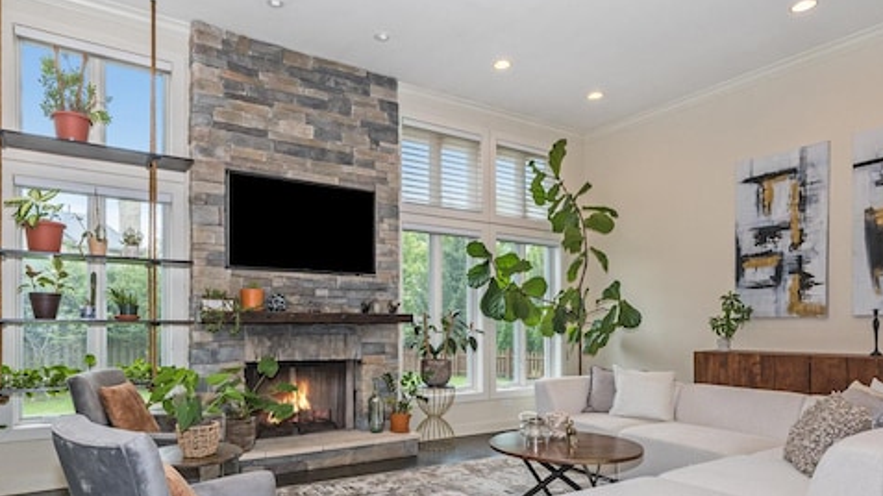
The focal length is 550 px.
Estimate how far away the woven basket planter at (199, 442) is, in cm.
307.2
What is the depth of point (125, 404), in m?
3.193
